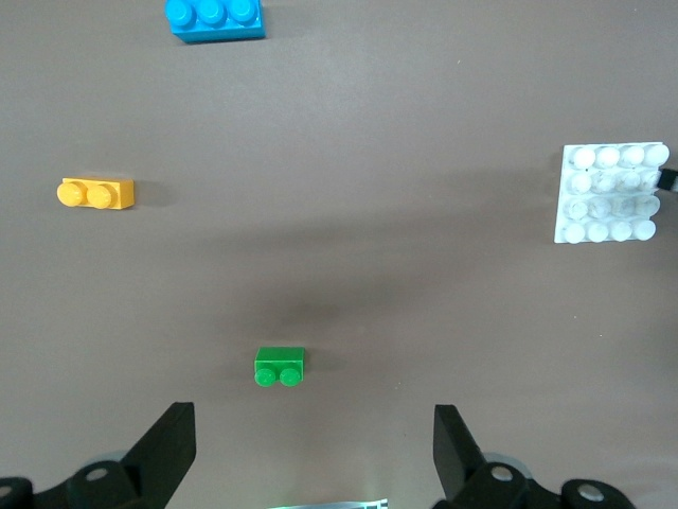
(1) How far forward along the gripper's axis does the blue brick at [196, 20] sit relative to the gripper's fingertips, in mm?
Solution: 283 millimeters
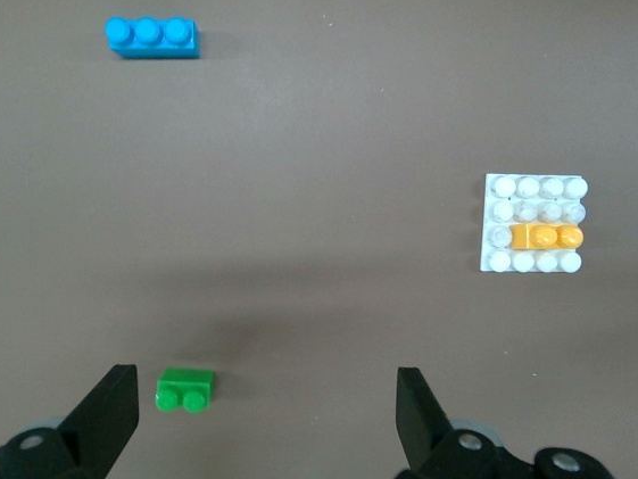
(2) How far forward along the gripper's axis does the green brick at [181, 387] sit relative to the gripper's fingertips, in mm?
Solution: 356 millimeters
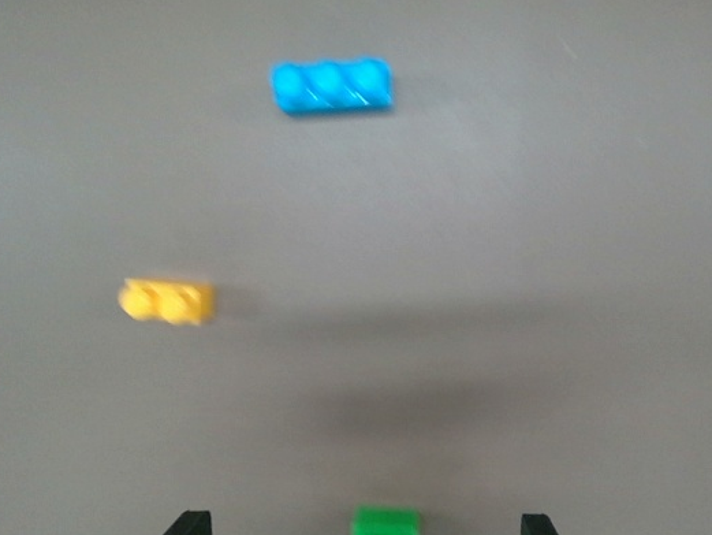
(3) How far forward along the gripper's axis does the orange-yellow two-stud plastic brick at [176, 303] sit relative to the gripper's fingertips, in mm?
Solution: 297 millimeters
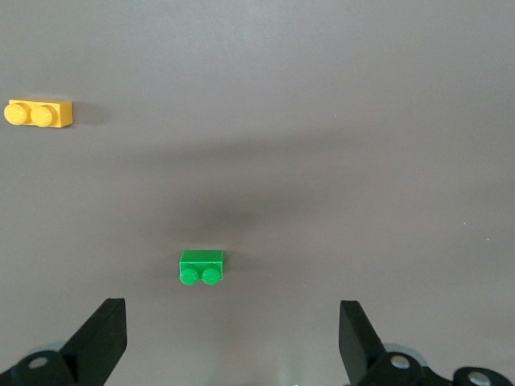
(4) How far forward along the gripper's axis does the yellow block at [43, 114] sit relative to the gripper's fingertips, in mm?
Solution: 299 millimeters
